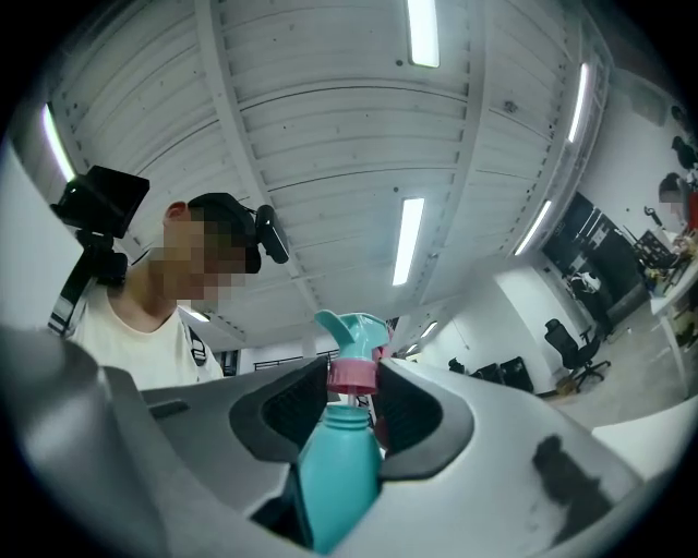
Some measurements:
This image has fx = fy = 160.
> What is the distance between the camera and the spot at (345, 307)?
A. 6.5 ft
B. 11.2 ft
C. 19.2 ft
B
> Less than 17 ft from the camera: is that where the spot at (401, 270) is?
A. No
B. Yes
B
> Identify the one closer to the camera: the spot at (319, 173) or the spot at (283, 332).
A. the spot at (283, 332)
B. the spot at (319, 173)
B
